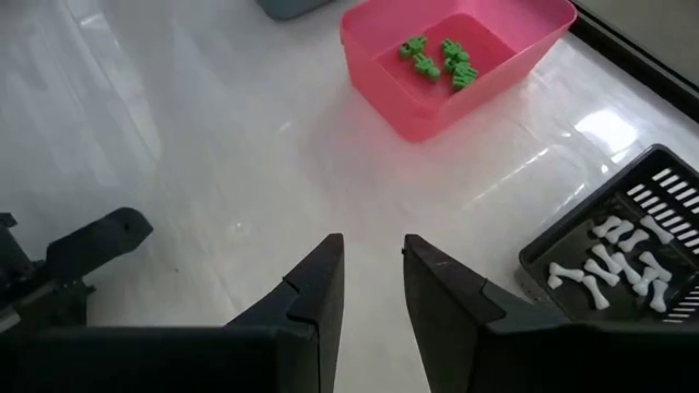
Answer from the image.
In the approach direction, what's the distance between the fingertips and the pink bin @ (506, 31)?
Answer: 316 mm
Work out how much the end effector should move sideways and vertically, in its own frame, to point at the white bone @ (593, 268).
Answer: right by 182 mm, then down by 94 mm
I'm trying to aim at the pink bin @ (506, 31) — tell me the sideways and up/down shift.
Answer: right by 156 mm, then up by 89 mm
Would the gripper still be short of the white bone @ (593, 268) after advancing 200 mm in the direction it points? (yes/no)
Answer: no
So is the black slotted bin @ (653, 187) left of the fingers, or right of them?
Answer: right
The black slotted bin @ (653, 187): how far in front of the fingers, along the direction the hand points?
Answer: 173 mm
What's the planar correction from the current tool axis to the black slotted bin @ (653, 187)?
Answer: right by 235 mm, then down by 36 mm
